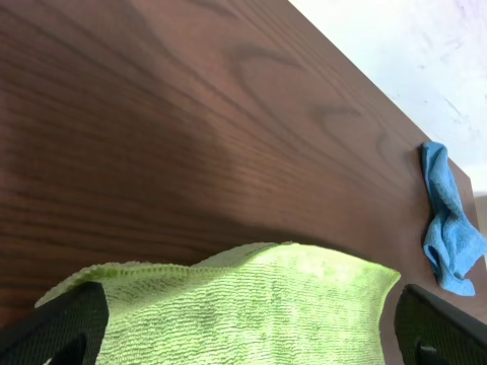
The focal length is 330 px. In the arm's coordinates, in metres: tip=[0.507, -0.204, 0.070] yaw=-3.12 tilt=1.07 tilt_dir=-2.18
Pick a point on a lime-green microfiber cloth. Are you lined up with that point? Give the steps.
Lime-green microfiber cloth: pixel (276, 303)
Where the gripper would land if it went straight down: (123, 296)
Error right in the picture ≈ 0.105 m
Error up in the picture ≈ -0.004 m
Picture right, in the arm's axes = (cos(yaw), sin(yaw)) = (cos(-3.12), sin(-3.12)) = (-1.000, -0.022)
Picture up, in the arm's axes = (-sin(yaw), cos(yaw)) = (0.022, -1.000)
Move = error right × picture right + error up × picture up = 0.105 × (-1.000, -0.022) + (-0.004) × (0.022, -1.000) = (-0.105, 0.002) m
New position = tip + move = (0.507, -0.204) + (-0.105, 0.002) = (0.402, -0.202) m
Distance to move = √((-0.105)² + 0.002²) = 0.105 m
Lined up (within 0.02 m)? 0.105 ≥ 0.02, so no
